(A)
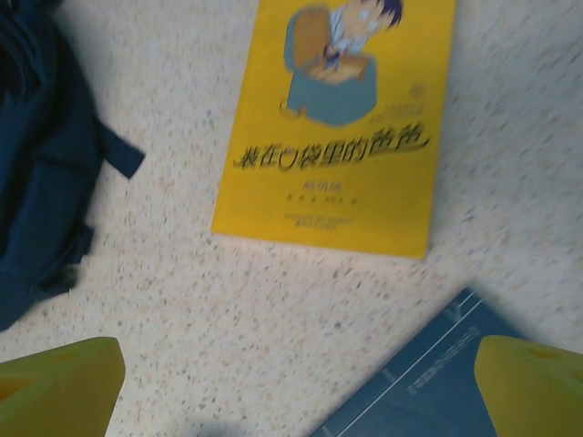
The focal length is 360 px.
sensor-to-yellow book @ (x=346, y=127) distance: 23 centimeters
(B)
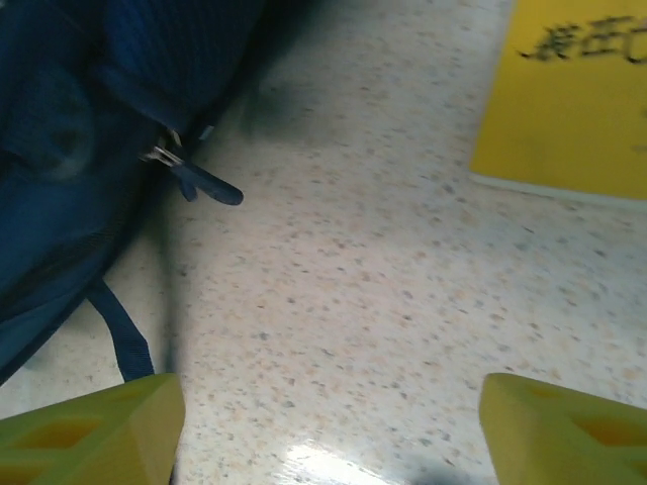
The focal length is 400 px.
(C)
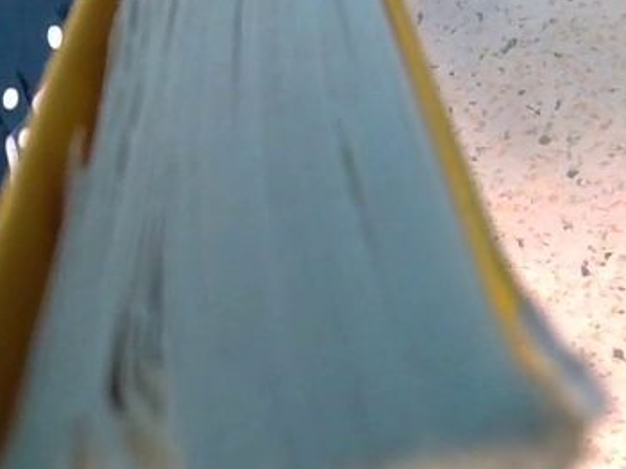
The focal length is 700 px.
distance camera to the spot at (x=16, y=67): 42 centimeters
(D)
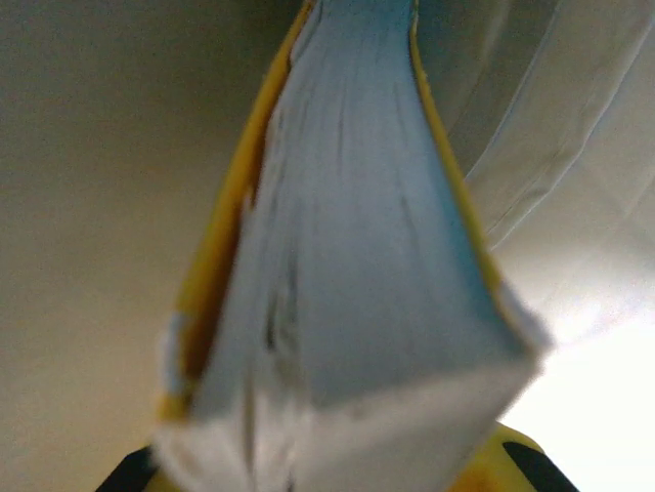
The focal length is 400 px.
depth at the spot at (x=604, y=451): 17 centimeters
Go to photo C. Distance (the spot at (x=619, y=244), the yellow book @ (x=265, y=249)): 22 centimeters
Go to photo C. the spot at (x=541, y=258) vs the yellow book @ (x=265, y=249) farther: The spot at (x=541, y=258)
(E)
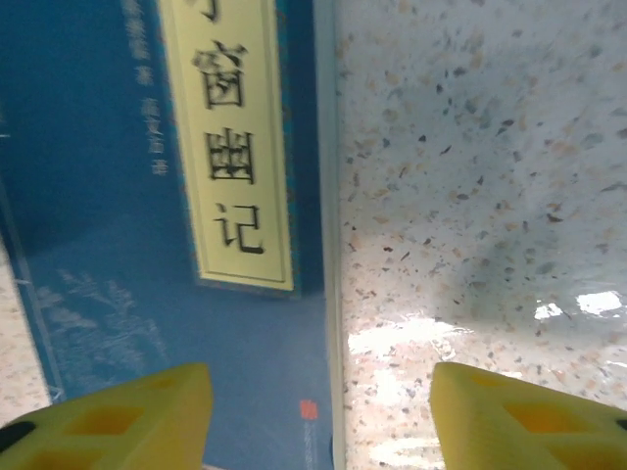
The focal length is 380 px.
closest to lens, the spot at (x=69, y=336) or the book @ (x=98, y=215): The book @ (x=98, y=215)
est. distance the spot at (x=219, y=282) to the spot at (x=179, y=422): 5 centimeters
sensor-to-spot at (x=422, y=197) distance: 10 centimeters
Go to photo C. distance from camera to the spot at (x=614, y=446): 25 centimeters
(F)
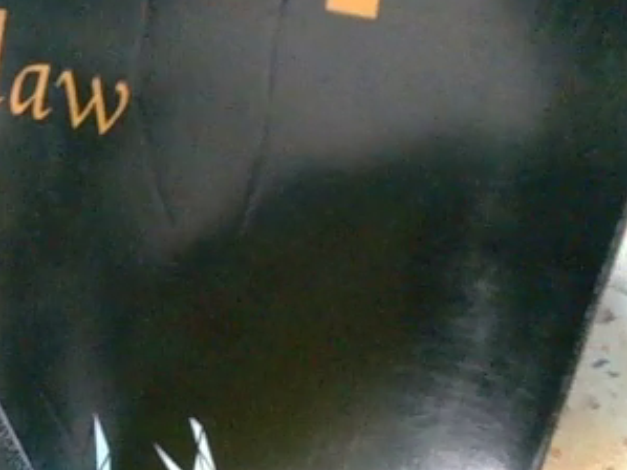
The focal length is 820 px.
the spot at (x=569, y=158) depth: 6 centimeters
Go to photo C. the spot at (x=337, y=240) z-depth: 7 centimeters
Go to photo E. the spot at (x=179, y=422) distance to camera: 7 centimeters
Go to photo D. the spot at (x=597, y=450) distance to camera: 17 centimeters
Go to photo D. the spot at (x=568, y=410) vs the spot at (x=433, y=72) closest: The spot at (x=433, y=72)
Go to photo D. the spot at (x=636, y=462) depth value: 16 centimeters
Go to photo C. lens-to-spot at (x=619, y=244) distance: 26 centimeters
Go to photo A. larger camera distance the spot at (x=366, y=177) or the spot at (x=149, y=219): The spot at (x=149, y=219)
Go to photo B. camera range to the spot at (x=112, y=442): 7 centimeters
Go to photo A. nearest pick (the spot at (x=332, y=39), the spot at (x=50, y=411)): The spot at (x=50, y=411)
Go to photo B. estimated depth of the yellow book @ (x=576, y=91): 15 centimeters
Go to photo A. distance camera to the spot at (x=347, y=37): 24 centimeters
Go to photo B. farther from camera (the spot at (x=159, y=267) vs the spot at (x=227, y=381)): The spot at (x=159, y=267)
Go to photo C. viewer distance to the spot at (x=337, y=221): 7 centimeters
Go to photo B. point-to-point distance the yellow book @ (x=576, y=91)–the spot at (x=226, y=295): 20 centimeters
